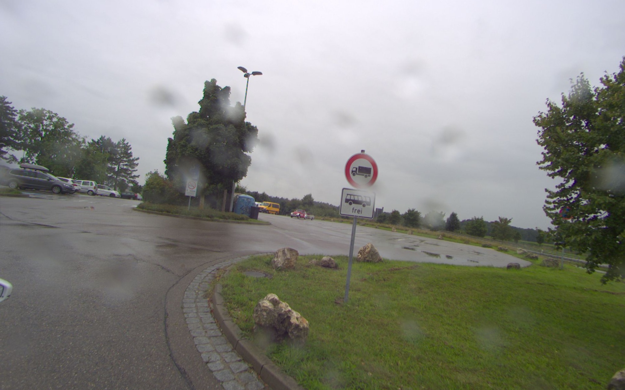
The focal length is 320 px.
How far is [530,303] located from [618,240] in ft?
7.21

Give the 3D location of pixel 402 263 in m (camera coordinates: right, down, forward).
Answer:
(2.67, 1.73, 9.71)

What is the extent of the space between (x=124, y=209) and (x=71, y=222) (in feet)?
25.8

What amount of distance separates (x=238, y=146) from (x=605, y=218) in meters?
17.0

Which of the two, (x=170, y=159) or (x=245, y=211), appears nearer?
(x=245, y=211)

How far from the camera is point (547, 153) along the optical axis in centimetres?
639

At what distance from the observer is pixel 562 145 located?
7.14 metres

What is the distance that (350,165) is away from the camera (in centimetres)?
535

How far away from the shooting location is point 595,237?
17.8 feet

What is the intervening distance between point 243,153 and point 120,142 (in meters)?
64.8

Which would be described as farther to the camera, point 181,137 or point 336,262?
point 181,137

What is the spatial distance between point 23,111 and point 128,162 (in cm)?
1857

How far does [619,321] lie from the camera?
6.91m

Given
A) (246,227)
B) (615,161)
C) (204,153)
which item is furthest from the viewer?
(204,153)

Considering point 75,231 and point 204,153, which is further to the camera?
point 204,153

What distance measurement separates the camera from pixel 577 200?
6356 mm

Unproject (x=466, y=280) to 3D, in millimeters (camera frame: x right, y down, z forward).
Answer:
(3851, 1862, 8092)

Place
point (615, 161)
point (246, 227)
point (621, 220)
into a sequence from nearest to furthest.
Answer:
1. point (615, 161)
2. point (621, 220)
3. point (246, 227)

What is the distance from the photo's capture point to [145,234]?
9.44 m

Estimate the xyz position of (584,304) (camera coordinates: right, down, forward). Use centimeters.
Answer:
(649, 234, 771)

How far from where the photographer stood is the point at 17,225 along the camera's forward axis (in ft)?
27.7

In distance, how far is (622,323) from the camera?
6.73 meters

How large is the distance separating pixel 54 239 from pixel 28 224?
2.43 meters
